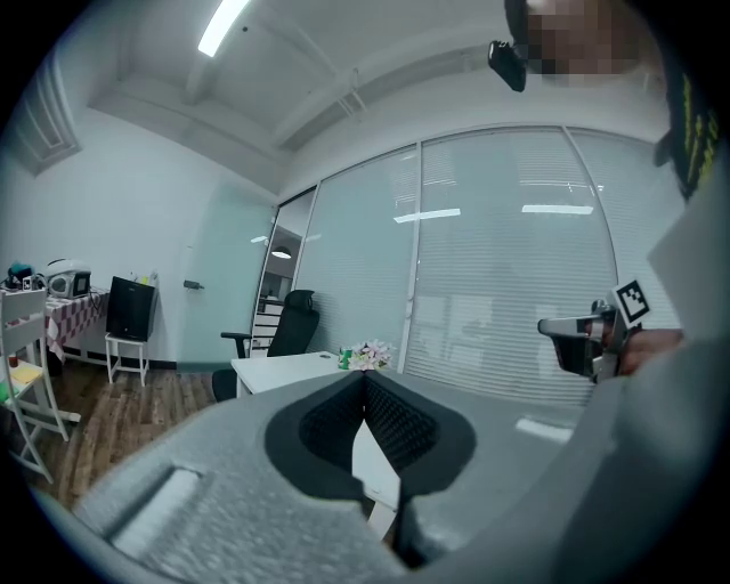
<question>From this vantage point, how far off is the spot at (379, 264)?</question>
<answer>About 1101 mm.</answer>
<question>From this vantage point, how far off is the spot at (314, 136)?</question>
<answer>About 2197 mm.</answer>
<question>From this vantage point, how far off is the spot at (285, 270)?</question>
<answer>About 2051 mm.</answer>
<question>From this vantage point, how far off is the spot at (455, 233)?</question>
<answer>About 864 mm.</answer>
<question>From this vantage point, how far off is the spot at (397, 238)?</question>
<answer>About 1060 mm.</answer>
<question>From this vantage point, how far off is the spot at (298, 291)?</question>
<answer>About 1326 mm.</answer>
